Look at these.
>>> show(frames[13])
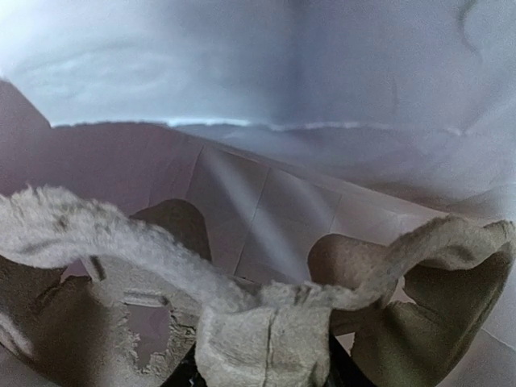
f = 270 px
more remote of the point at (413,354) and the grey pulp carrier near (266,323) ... the point at (413,354)
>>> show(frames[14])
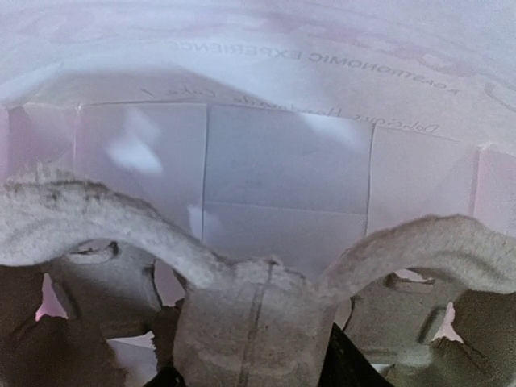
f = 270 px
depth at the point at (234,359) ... 5.6 centimetres
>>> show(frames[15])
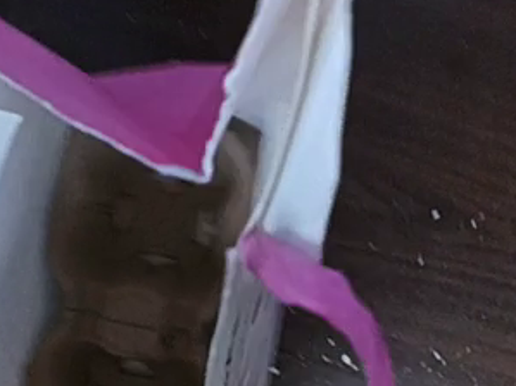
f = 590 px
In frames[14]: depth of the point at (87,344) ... 8.5 centimetres
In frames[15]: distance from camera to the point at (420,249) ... 30.5 centimetres
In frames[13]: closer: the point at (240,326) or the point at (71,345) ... the point at (240,326)
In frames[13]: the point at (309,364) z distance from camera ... 5.6 centimetres
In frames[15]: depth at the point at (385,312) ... 30.5 centimetres
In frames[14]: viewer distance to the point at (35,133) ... 10.8 centimetres
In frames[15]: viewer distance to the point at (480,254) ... 29.8 centimetres
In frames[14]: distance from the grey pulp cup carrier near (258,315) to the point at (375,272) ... 3.0 centimetres
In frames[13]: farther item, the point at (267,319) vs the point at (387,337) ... the point at (387,337)
